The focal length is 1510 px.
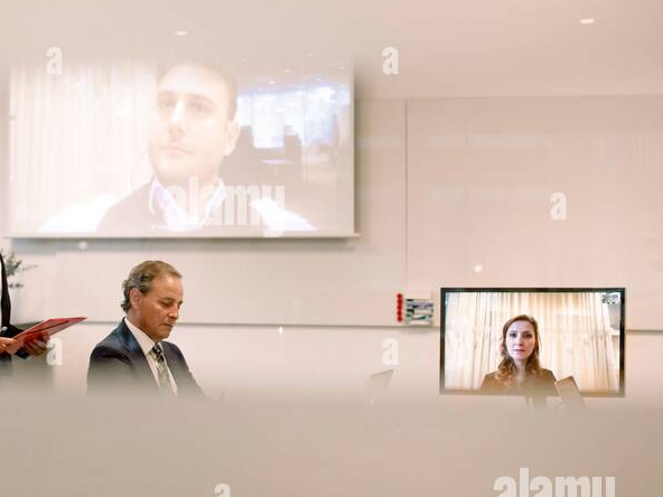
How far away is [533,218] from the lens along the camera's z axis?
384cm

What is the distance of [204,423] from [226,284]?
369mm

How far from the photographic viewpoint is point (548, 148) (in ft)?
12.5

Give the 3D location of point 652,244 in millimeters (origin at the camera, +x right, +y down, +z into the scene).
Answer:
(768, -9, 3691)

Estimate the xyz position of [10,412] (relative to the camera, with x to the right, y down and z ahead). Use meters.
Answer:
(-0.83, 0.43, 3.87)

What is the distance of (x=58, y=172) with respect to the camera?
3761 mm

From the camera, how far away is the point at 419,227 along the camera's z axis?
3.81 meters

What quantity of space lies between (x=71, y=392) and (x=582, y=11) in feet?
5.23

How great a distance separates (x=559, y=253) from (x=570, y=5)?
24.1 inches

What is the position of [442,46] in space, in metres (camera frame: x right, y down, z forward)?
(0.27, -0.50, 3.76)

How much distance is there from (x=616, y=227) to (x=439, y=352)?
52cm

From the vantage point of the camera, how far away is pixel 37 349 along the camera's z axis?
12.6 ft

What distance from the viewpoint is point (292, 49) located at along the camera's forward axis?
3815 mm

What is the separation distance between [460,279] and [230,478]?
78cm

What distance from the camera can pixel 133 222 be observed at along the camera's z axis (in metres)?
3.74

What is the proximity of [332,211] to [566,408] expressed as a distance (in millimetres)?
748

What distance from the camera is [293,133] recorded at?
12.4 feet

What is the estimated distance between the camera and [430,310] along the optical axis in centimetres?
374
